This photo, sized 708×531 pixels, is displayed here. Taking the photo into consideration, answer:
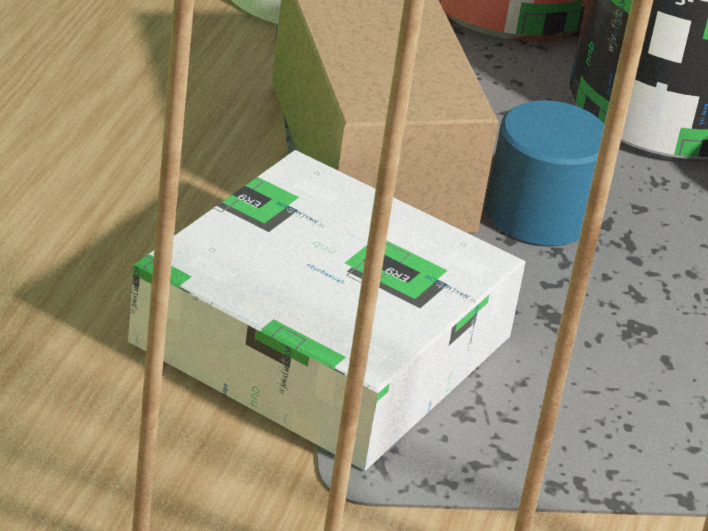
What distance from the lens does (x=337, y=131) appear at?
68.1 centimetres

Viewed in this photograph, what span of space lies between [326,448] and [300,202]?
0.275ft

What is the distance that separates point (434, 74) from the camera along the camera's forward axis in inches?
27.61

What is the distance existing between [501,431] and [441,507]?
3.8 cm

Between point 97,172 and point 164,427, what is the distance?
12.6 cm

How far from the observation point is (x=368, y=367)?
1.973ft

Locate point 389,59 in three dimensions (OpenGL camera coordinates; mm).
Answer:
(11, 67, -705)

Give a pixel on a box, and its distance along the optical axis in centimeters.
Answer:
[300, 302], 62.1 centimeters

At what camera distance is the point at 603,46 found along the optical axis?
29.48 inches

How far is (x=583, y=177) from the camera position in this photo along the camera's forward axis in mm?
694

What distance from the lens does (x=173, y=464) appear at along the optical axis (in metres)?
0.607

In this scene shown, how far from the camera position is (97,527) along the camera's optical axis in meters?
0.584

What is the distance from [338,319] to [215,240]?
0.048 metres

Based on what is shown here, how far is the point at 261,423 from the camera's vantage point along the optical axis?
0.625m

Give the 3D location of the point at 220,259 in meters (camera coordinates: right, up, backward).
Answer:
(-0.039, 0.002, -0.633)

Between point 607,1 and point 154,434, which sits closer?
point 154,434

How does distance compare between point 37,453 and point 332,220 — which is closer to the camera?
point 37,453
